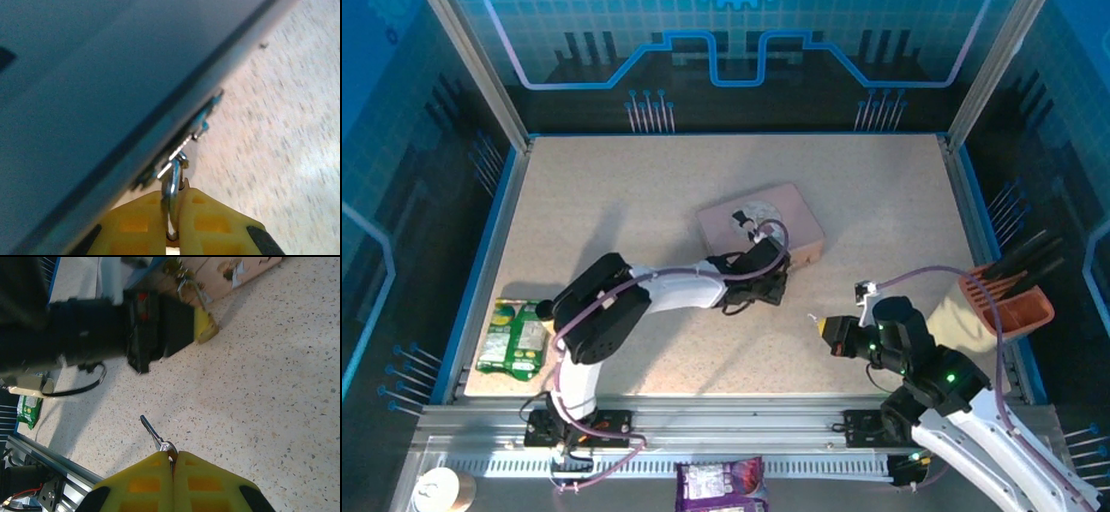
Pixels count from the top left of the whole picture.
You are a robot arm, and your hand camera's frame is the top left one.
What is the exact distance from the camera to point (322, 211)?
138 millimetres

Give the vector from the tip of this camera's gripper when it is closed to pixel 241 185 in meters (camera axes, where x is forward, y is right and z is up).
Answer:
(0.035, 0.043, -0.002)

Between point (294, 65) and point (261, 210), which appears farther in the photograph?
point (294, 65)

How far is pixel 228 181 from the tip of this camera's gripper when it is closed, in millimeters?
48

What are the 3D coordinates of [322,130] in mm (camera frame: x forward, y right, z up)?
(147, 109, -2)

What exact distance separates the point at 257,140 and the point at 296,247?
0.238 ft

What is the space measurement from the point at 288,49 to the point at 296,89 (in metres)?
0.03

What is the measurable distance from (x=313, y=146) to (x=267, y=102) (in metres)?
0.05

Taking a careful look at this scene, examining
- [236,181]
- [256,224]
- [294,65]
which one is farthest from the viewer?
[294,65]

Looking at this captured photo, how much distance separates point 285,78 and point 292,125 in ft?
0.11

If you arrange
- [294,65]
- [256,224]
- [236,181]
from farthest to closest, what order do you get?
[294,65]
[236,181]
[256,224]

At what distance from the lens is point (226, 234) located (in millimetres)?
58

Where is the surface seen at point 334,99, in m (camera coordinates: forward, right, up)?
(0.153, 0.123, 0.021)

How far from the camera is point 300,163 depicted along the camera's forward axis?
0.459ft

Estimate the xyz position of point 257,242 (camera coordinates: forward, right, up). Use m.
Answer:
(0.055, 0.023, -0.031)

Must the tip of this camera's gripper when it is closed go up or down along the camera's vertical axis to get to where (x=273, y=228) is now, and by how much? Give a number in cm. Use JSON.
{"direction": "down", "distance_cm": 3.0}

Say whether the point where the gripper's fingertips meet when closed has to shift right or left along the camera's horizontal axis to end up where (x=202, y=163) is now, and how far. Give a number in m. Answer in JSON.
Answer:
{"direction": "right", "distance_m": 0.018}

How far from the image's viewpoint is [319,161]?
143 millimetres

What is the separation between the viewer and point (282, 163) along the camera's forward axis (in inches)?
5.38

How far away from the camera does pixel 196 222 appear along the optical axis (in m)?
0.07

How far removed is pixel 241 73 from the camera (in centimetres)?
13.9

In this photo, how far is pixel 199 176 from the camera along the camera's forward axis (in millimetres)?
123

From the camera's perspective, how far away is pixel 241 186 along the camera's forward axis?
128 millimetres

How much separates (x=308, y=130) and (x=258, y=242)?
0.12 m

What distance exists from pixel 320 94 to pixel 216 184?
10.5 cm

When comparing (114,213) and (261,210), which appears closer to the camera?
(114,213)
